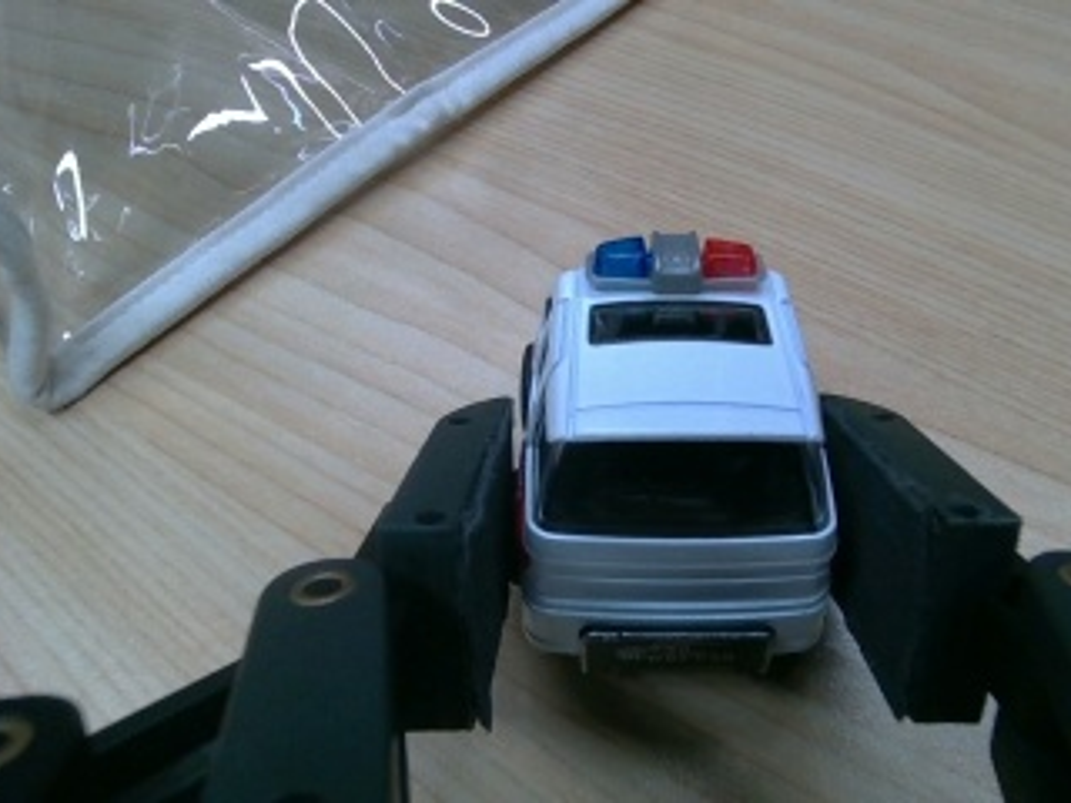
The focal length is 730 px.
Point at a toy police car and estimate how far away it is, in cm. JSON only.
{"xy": [677, 493], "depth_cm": 7.9}
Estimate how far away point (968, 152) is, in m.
0.171
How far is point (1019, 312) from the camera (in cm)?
14.3
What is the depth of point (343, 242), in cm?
15.5
